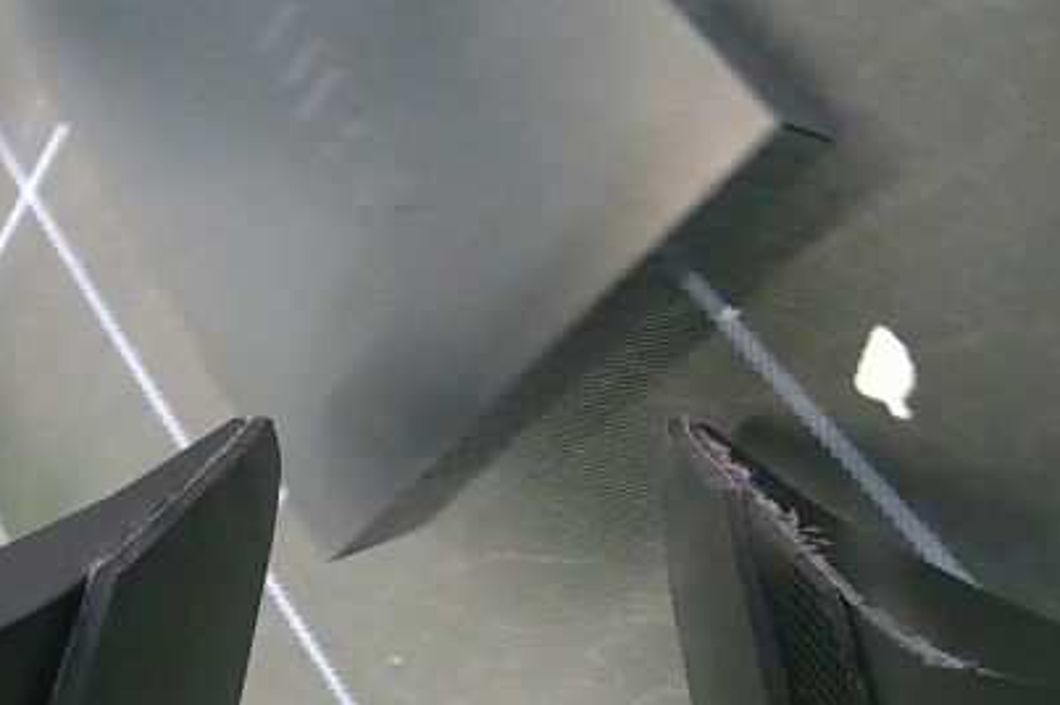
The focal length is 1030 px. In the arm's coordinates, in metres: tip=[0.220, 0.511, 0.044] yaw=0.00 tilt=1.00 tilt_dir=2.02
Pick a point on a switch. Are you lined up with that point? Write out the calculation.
Switch: pixel (377, 96)
Spot straight below the gripper: (504, 447)
Gap right in the picture: about -0.017 m
Gap up in the picture: about 0.054 m
Picture right, in the arm's axes = (cos(yaw), sin(yaw)) = (cos(0.00), sin(0.00)) = (1.000, 0.000)
Picture up, in the arm's axes = (-sin(yaw), cos(yaw)) = (0.000, 1.000)
Move = gap right * picture right + gap up * picture up = -0.017 * (1.000, 0.000) + 0.054 * (0.000, 1.000) = (-0.017, 0.054) m
New position = tip + move = (0.220, 0.511) + (-0.017, 0.054) = (0.203, 0.565) m
Distance to move = sqrt((-0.017)^2 + 0.054^2) = 0.057 m
Lined up (within 0.02 m)? 0.057 >= 0.02, so no
